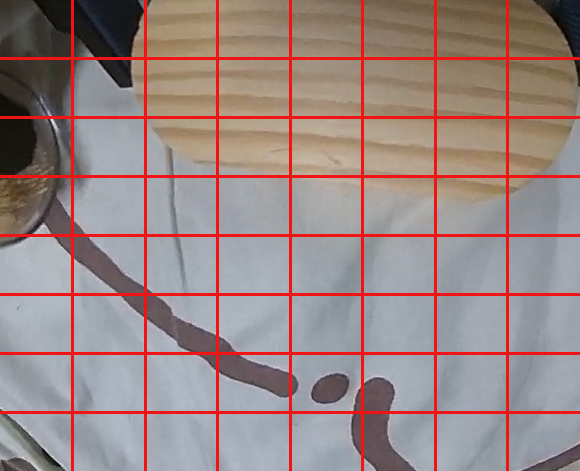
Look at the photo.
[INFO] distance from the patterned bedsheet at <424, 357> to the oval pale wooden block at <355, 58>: 3.4 inches.
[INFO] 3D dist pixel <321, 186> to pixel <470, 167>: 1.5 inches.
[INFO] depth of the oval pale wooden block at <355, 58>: 3.2 inches.
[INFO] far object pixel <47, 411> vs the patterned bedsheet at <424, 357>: Pixel <47, 411>.
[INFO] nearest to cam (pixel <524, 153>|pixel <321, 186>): Pixel <524, 153>.
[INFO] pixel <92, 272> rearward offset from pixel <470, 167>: 2.3 inches.
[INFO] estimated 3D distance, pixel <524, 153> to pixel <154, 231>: 3.8 inches.
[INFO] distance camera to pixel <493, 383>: 5.1 inches.
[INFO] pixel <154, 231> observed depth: 5.1 inches.
